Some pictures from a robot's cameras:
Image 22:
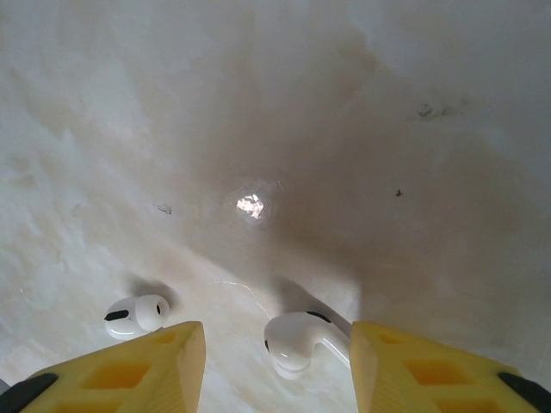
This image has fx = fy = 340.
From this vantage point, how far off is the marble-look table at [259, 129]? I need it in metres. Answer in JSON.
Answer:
{"answer_m": 0.090}
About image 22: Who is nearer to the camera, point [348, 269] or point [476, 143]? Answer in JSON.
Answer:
{"answer": "point [476, 143]"}
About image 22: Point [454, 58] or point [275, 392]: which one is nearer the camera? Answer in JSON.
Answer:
{"answer": "point [454, 58]"}
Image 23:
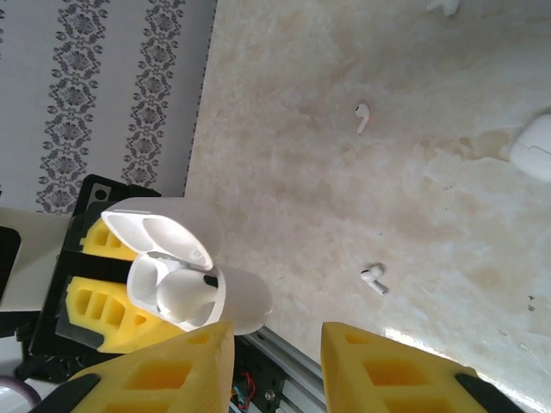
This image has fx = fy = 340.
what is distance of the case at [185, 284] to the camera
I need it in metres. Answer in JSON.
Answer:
{"answer_m": 0.100}
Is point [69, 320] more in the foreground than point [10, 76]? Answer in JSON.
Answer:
{"answer": true}
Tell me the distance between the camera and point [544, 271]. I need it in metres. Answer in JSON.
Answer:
{"answer_m": 0.259}
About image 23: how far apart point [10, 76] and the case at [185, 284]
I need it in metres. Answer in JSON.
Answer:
{"answer_m": 0.611}
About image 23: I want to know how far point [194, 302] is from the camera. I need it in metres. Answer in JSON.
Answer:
{"answer_m": 0.100}
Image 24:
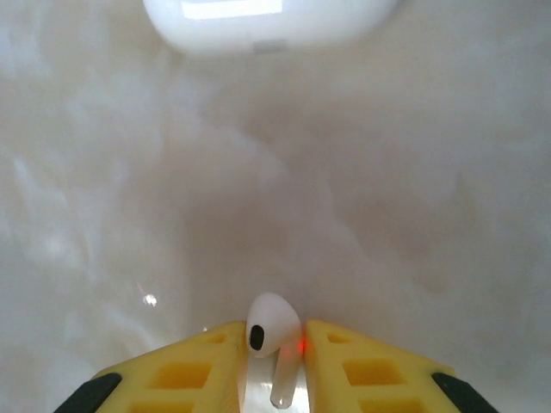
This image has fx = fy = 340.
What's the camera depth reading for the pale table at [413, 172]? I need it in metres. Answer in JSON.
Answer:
{"answer_m": 0.084}
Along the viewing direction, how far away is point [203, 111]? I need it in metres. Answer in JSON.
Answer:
{"answer_m": 0.091}
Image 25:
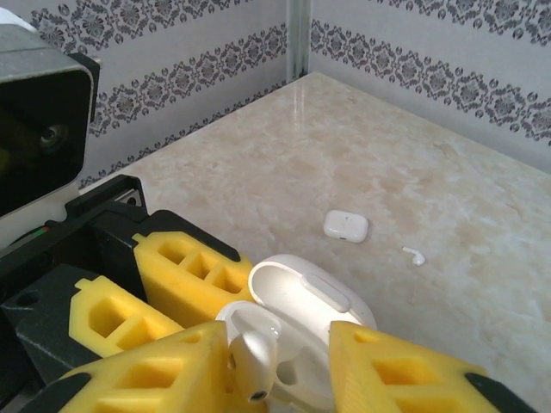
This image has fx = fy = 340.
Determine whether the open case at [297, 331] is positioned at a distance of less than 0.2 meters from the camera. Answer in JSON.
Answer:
{"answer": true}
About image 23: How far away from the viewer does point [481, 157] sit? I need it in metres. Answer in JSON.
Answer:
{"answer_m": 0.296}
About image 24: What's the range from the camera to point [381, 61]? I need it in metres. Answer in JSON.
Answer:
{"answer_m": 0.083}
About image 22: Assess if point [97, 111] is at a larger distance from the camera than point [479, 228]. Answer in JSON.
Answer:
{"answer": true}
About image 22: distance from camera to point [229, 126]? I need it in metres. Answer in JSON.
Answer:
{"answer_m": 0.093}
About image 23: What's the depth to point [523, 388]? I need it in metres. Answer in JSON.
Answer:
{"answer_m": 0.264}
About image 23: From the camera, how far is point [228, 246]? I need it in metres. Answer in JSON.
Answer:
{"answer_m": 0.562}
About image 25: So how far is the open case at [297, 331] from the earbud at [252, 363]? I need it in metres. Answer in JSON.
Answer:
{"answer_m": 0.021}
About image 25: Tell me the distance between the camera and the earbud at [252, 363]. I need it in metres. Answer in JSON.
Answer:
{"answer_m": 0.088}
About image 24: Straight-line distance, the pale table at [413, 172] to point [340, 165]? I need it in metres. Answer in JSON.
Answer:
{"answer_m": 0.018}
